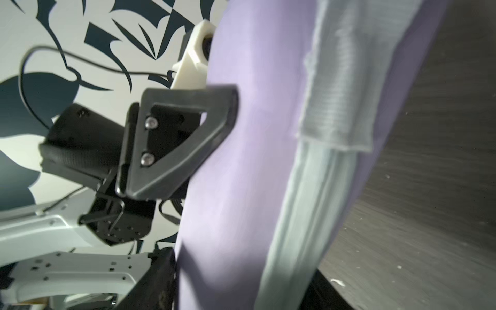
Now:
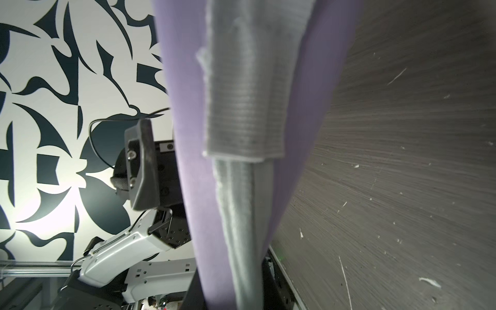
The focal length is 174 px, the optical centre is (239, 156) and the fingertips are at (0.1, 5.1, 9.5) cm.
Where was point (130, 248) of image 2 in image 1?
[40, 235]
